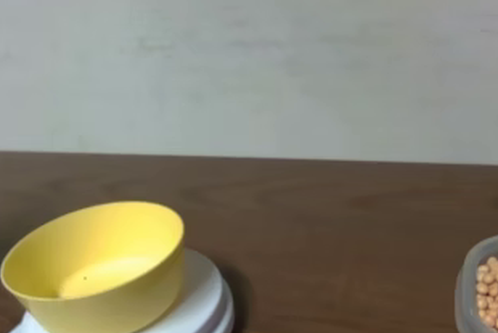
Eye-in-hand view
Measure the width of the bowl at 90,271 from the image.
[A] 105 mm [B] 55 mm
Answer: [A] 105 mm
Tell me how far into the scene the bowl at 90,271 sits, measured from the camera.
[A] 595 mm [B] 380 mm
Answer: [B] 380 mm
